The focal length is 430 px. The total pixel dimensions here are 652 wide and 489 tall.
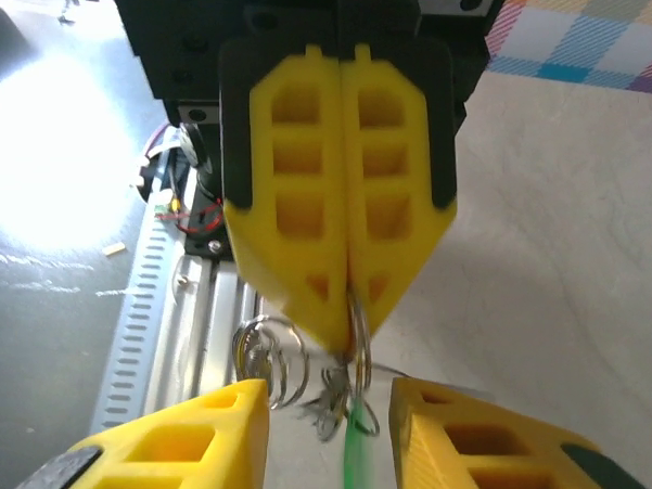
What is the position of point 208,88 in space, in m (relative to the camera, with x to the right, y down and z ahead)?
(-0.034, -0.045, 0.123)

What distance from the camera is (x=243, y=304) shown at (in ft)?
1.445

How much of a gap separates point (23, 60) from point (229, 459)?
26.07 inches

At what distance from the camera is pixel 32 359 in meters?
0.386

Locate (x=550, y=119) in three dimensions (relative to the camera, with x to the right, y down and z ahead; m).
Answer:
(0.335, -0.186, 0.634)

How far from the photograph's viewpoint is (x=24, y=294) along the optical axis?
410mm

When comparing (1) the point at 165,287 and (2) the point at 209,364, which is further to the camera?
(1) the point at 165,287

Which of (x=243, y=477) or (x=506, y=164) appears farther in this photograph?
(x=506, y=164)

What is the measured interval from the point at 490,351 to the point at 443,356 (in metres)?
0.055

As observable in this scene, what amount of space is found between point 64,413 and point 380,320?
1.287 ft

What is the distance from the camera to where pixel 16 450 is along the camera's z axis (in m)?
0.354

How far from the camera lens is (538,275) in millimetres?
506

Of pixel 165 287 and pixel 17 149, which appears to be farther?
pixel 17 149

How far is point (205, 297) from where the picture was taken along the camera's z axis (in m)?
0.437

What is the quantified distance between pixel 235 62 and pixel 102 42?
610mm

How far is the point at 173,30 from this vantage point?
0.103 meters

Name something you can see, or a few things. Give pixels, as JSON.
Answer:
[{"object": "keyring", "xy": [357, 329]}]

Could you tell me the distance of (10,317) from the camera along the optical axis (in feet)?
1.310
